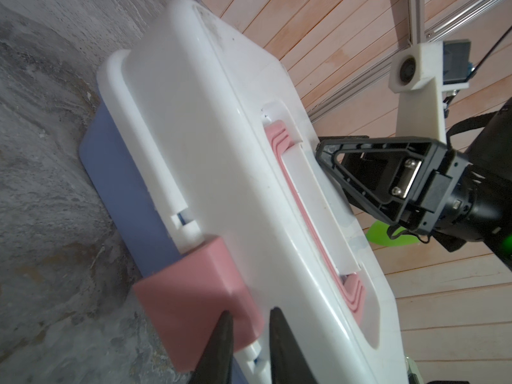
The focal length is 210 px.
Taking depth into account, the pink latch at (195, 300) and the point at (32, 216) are 4.4 inches apart.
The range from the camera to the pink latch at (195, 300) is 3.9 inches.
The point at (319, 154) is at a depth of 6.7 inches.
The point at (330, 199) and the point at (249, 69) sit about 3.9 inches from each other.
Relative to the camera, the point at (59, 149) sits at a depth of 5.8 inches.
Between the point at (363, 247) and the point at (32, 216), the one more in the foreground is the point at (32, 216).
